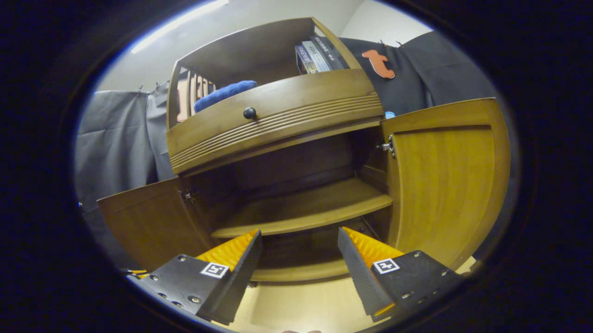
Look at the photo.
Q1. I'd like the distance from the camera to pixel (362,150). Give it in meters.
A1. Roughly 0.500 metres.

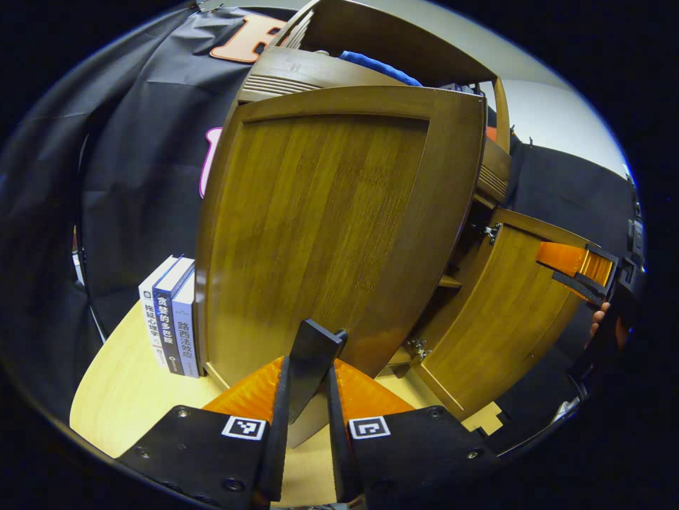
Q2. I'd like the distance from the camera to pixel (347,113). Give it in meters.
A2. Roughly 0.120 metres.

